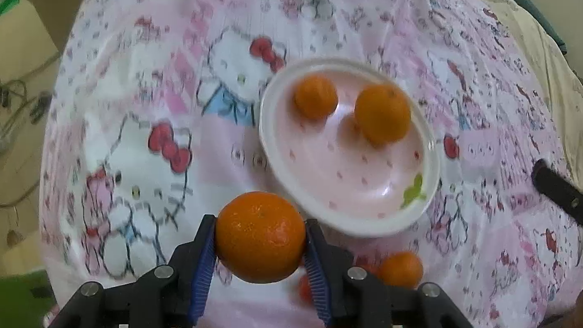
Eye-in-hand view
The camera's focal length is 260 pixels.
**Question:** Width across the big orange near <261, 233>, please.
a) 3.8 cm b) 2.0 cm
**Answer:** a

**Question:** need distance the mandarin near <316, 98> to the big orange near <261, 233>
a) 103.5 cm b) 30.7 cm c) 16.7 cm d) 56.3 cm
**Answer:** c

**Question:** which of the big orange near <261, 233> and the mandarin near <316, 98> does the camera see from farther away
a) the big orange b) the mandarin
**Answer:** b

